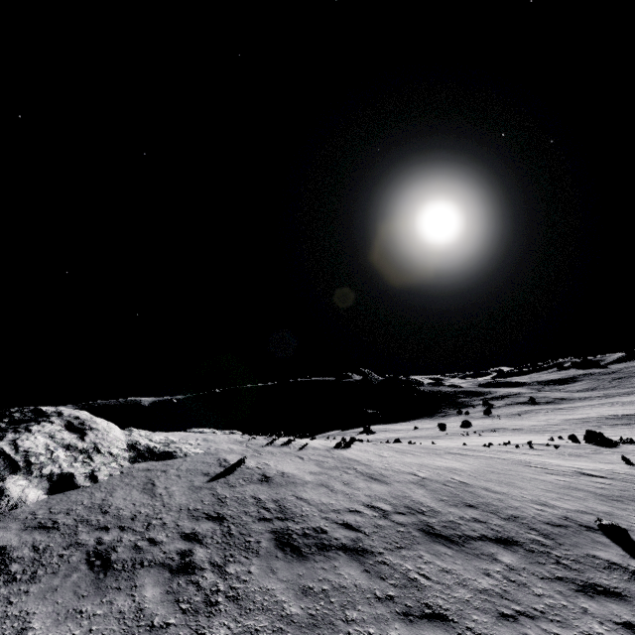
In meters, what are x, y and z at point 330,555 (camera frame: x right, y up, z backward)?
(0.32, -5.70, -7.62)

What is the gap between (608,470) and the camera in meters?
16.1

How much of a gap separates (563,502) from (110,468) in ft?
54.7

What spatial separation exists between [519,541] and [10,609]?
1146cm

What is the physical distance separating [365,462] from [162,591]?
1040 centimetres

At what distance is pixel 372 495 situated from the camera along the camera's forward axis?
11211 mm

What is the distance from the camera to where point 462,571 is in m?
7.26

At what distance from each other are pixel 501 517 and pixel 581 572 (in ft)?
8.82

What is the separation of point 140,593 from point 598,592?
9.50m

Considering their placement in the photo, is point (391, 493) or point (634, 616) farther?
point (391, 493)

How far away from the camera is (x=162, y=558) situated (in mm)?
7227

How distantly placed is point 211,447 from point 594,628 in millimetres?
14733

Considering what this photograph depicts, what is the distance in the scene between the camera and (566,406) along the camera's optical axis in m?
67.0

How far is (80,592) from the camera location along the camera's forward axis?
6.08 m

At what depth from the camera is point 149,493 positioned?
10.3m

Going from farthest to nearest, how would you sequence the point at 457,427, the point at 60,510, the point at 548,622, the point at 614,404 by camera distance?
the point at 614,404
the point at 457,427
the point at 60,510
the point at 548,622

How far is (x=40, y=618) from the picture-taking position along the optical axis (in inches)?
215

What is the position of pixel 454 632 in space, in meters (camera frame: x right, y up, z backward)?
(2.42, -5.56, -5.60)

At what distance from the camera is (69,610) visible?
18.6 ft

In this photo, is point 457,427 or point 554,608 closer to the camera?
point 554,608

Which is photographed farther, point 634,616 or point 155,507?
point 155,507

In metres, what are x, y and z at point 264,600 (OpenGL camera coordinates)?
(-1.03, -5.48, -6.14)

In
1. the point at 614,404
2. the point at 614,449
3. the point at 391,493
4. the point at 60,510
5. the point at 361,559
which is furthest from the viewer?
the point at 614,404
